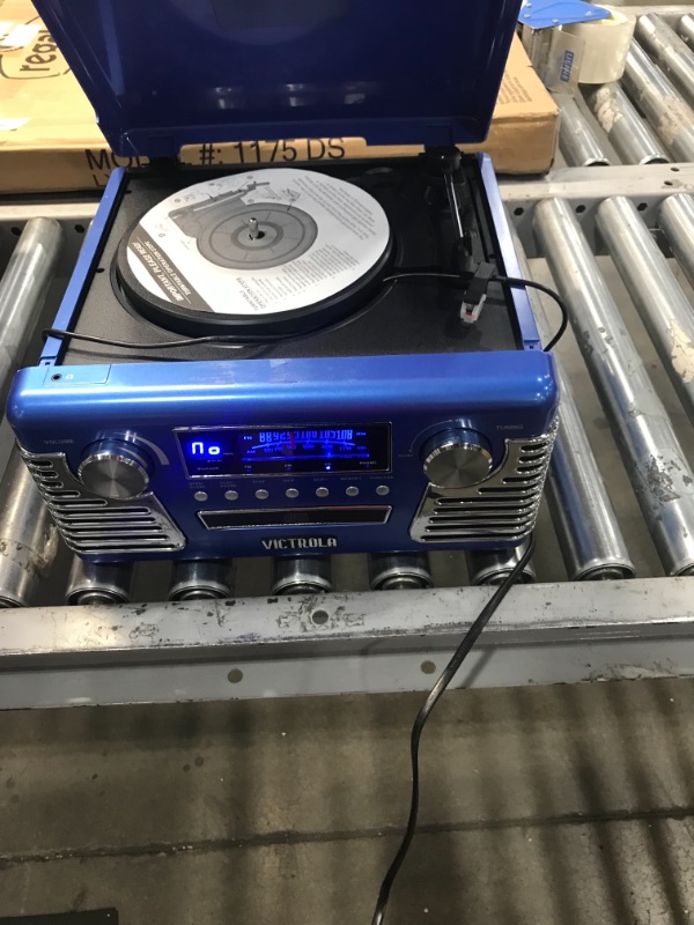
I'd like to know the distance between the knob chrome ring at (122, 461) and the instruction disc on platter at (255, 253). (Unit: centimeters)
About 17.9cm
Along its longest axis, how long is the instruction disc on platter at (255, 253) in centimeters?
About 18.8cm
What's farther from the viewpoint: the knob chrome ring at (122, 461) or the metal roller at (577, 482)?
The metal roller
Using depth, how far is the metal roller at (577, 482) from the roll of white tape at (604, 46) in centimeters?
About 63.3cm
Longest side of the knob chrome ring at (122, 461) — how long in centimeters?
About 4.2cm
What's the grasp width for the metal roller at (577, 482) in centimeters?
About 4.3cm
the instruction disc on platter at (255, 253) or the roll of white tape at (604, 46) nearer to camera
The instruction disc on platter
